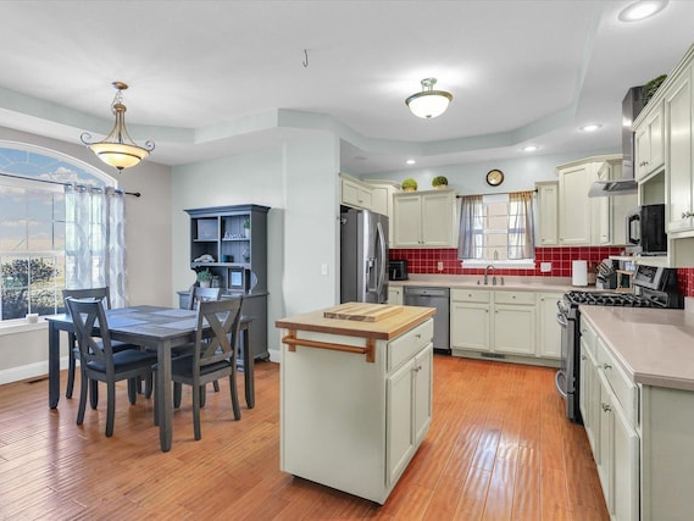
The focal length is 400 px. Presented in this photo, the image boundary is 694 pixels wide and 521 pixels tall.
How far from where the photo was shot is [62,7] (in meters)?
2.30

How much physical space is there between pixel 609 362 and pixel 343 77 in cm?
274

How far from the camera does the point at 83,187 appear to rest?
4.36m

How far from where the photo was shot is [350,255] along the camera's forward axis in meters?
4.40

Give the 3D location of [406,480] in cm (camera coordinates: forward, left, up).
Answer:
(223, -33, -123)

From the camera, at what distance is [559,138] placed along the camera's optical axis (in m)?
4.33

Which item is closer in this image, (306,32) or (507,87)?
(306,32)

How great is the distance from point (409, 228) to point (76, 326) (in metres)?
4.04

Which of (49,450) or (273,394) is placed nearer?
(49,450)

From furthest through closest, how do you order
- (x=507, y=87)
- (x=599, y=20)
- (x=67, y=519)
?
(x=507, y=87)
(x=599, y=20)
(x=67, y=519)

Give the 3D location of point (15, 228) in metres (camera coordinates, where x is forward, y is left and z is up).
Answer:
(3.99, 3.38, 0.32)

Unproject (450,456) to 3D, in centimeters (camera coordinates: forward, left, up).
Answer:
(250, -65, -123)

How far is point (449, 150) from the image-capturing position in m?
4.98

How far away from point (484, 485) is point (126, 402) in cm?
288

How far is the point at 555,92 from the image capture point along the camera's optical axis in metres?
3.57

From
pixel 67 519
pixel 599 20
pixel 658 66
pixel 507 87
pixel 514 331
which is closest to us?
pixel 67 519

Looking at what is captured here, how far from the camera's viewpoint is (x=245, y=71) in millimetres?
3160

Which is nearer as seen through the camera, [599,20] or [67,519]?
[67,519]

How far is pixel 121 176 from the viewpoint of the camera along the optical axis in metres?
4.84

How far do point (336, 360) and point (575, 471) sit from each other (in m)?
1.58

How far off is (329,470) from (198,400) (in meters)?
1.11

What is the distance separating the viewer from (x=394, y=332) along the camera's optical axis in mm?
1918

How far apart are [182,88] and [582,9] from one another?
3.02 m
